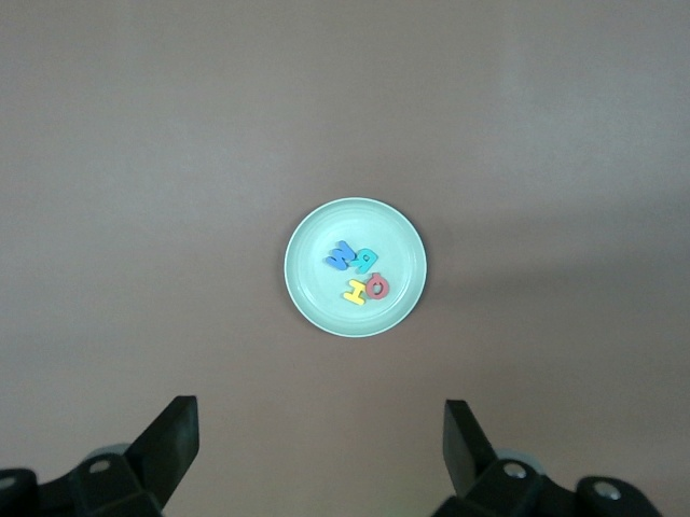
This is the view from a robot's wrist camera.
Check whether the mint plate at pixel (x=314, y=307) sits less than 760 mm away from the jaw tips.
Yep
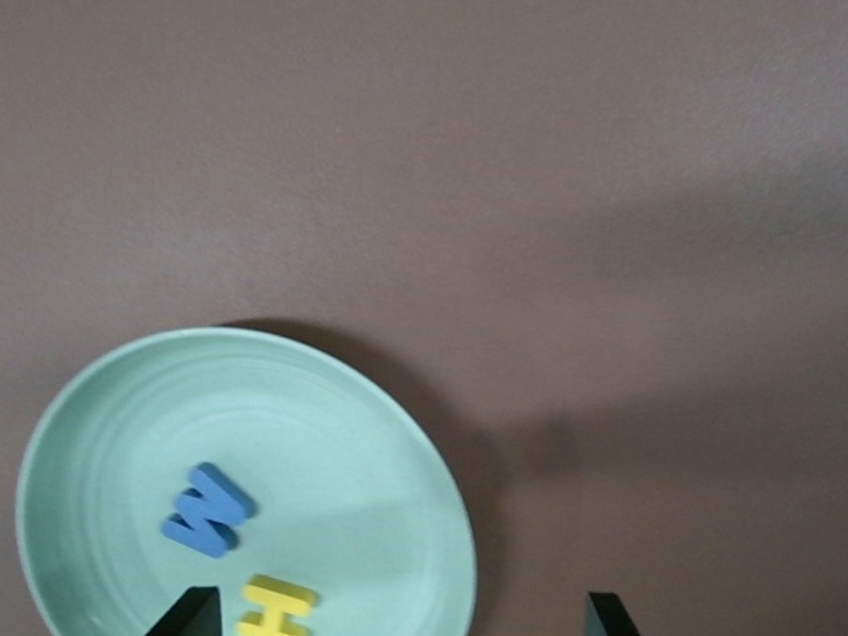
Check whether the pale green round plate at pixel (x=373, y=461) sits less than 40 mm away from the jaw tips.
Nope
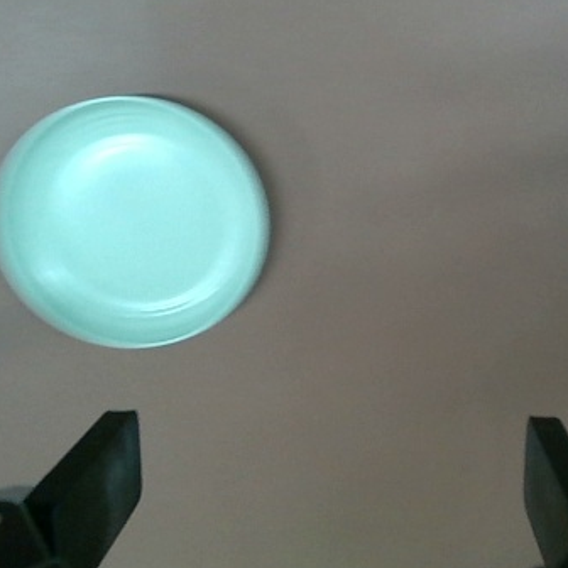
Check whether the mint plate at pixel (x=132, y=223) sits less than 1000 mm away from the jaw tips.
Yep
